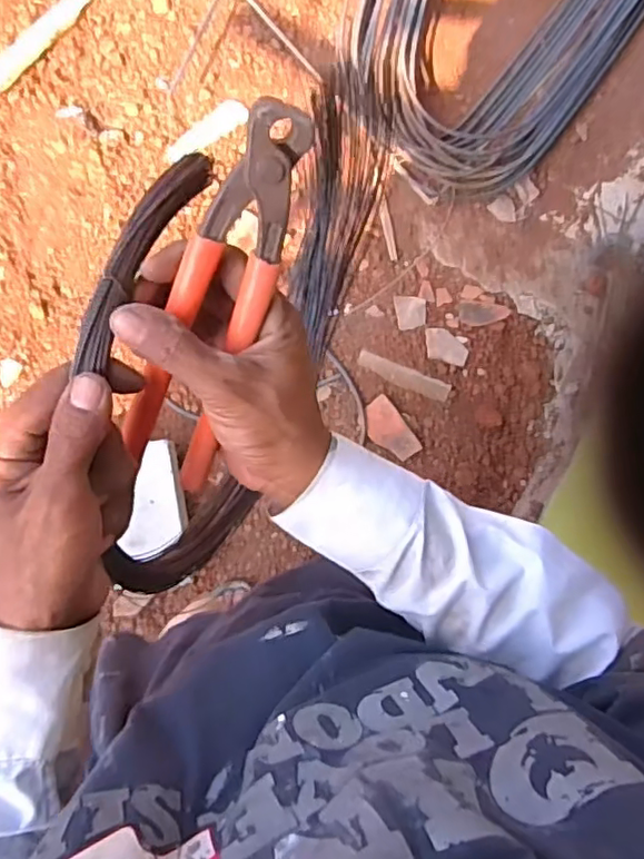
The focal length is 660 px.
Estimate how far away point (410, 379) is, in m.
1.521
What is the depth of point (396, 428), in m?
1.520
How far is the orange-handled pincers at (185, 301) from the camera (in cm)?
33.3
